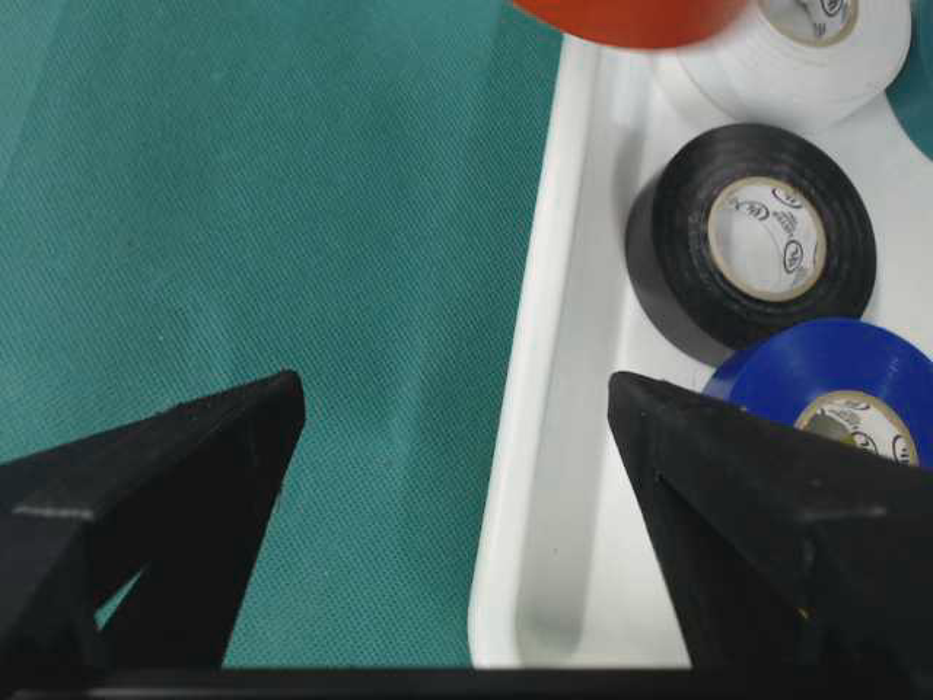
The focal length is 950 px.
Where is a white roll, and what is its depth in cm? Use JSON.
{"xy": [795, 64], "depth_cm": 28.6}
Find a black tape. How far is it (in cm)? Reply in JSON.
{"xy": [701, 312], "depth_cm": 26.1}
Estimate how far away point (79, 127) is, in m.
0.251
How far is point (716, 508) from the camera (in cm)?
11.0
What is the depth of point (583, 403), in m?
0.267
